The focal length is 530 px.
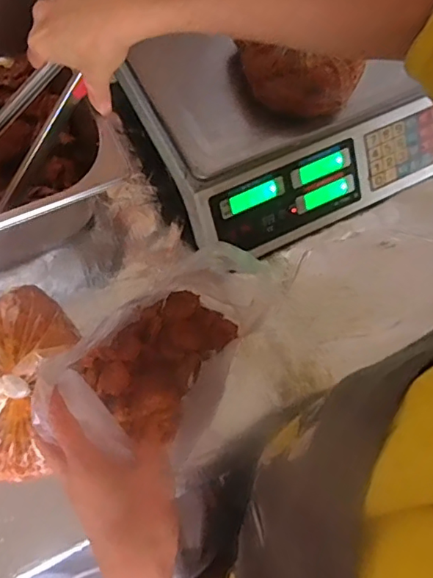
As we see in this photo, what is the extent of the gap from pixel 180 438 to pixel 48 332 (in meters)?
0.159

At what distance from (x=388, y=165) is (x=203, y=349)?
12.28 inches

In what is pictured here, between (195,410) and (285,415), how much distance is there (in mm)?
98

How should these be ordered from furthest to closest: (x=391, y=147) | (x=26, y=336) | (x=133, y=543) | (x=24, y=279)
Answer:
1. (x=391, y=147)
2. (x=24, y=279)
3. (x=26, y=336)
4. (x=133, y=543)

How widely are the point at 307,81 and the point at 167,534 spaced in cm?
40.2

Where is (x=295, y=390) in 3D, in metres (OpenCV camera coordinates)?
(0.077, 0.098, 0.585)

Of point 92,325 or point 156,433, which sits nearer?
point 156,433

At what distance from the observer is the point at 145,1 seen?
343 millimetres

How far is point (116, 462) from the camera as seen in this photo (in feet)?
1.237

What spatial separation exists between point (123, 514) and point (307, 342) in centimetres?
30.7

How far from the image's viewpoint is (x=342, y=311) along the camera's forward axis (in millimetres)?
629

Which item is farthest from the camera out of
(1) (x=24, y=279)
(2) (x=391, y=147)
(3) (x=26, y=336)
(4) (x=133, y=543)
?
(2) (x=391, y=147)

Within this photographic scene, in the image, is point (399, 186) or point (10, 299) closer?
point (10, 299)

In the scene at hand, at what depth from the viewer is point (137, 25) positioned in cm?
34.8

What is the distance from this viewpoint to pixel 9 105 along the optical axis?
1.584ft

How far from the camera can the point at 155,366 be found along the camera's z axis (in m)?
0.527

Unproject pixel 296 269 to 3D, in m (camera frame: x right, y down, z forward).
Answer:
(0.090, -0.026, 0.628)

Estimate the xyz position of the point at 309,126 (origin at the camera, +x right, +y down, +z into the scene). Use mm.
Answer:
(98, -173, 554)

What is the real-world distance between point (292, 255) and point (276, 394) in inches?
6.23

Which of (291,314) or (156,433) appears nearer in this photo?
(156,433)

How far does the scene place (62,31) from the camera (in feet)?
1.196

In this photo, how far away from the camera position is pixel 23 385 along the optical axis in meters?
0.404

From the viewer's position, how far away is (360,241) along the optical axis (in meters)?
0.659
